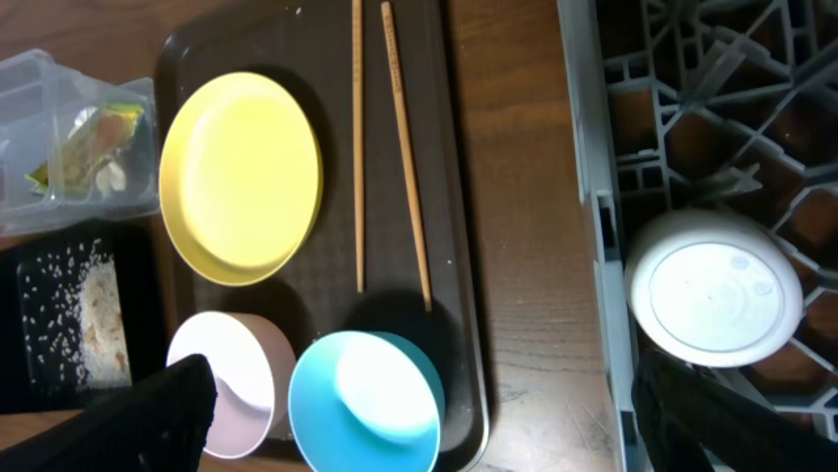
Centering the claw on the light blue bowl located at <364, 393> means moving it 4.2 centimetres to the left and 18.9 centimetres down.
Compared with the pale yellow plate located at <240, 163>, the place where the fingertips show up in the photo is lower.
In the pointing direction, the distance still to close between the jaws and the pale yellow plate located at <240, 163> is 30.4 centimetres.
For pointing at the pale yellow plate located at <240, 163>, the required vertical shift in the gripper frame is down.
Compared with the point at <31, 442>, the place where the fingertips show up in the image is higher.
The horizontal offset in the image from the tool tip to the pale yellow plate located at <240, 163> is 16.1 centimetres to the left.
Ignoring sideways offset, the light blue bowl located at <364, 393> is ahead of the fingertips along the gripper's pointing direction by 18.6 centimetres.
